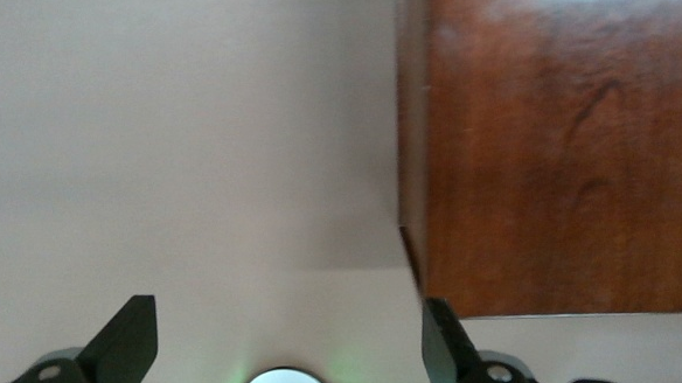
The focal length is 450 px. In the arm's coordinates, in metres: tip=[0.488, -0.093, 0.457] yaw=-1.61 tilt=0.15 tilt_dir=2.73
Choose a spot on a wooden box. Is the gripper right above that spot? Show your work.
Wooden box: at (543, 50)
Going straight down, the gripper lands at: (328, 117)
Error right in the image ≈ 0.188 m
Error up in the image ≈ 0.088 m
Image right, in the arm's axes = (cos(yaw), sin(yaw)) = (cos(-1.61), sin(-1.61)) = (-0.039, -0.999)
Image up, in the arm's axes = (-sin(yaw), cos(yaw)) = (0.999, -0.039)
Move = error right × image right + error up × image up = 0.188 × (-0.039, -0.999) + 0.088 × (0.999, -0.039) = (0.081, -0.191) m
Target = tip + move = (0.488, -0.093) + (0.081, -0.191) = (0.569, -0.284) m
Length of the move = √(0.081² + (-0.191)²) = 0.207 m
Lined up (within 0.02 m)? 0.207 ≥ 0.02, so no
